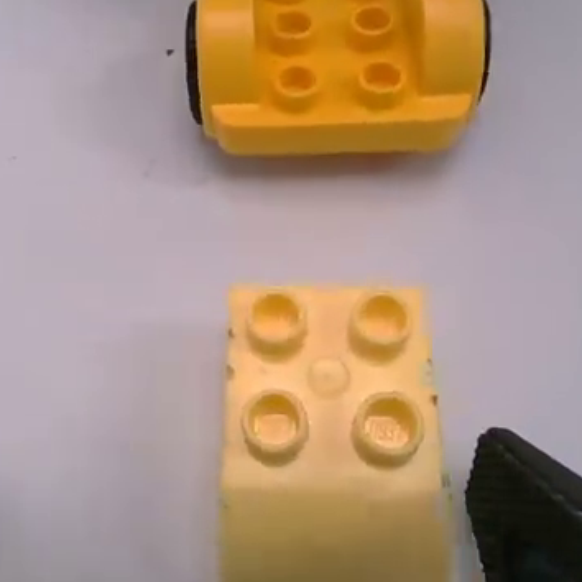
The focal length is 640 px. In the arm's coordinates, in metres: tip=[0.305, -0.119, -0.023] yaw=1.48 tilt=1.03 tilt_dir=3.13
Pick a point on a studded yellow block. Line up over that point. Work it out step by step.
Studded yellow block: at (334, 489)
Spot straight below the gripper: (226, 469)
Gap right in the image: about 0.015 m
Gap up in the image: about -0.005 m
Image right, in the arm's axes = (cos(yaw), sin(yaw)) = (cos(1.48), sin(1.48)) = (0.091, 0.996)
Image up, in the arm's axes = (-sin(yaw), cos(yaw)) = (-0.996, 0.091)
Move = gap right * image right + gap up * image up = 0.015 * (0.091, 0.996) + (-0.005) * (-0.996, 0.091) = (0.006, 0.014) m
Goal = tip + move = (0.305, -0.119) + (0.006, 0.014) = (0.311, -0.105) m
Distance to move = sqrt(0.006^2 + 0.014^2) = 0.015 m
Lined up before moving (within 0.02 m)? 0.015 < 0.02, so yes
